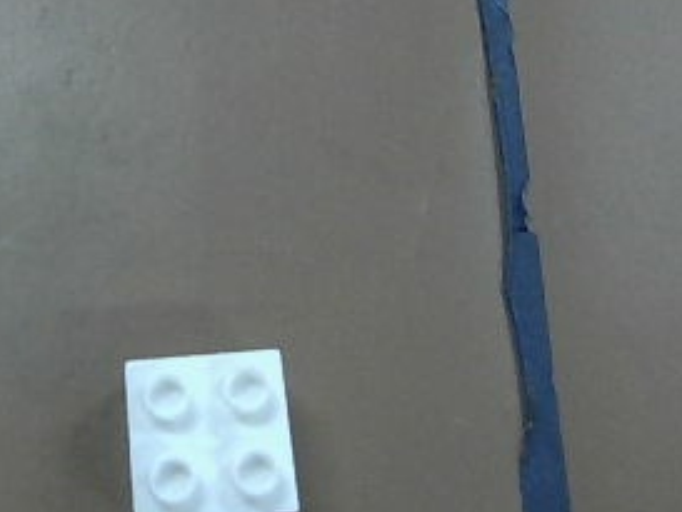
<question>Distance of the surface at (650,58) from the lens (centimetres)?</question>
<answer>Around 29 centimetres.</answer>
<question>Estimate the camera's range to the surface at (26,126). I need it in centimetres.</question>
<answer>Around 27 centimetres.</answer>
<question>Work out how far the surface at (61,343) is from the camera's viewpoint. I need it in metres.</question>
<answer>Around 0.25 metres.</answer>
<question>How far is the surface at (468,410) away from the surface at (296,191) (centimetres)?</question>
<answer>Around 6 centimetres.</answer>
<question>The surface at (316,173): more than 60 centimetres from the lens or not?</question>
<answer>No.</answer>
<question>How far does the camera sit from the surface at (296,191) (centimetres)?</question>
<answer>Around 27 centimetres.</answer>
